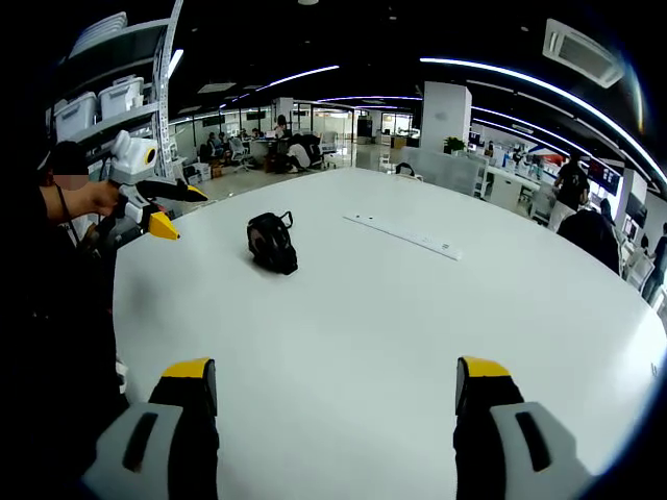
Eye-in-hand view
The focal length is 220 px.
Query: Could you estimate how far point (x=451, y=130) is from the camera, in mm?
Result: 3958 mm.
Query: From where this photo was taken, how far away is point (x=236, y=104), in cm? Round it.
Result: 465 cm.
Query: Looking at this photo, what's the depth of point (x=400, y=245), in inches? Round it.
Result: 17 in.
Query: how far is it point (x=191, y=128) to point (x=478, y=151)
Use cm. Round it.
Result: 745 cm.
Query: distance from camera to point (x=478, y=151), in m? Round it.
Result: 4.01 m.
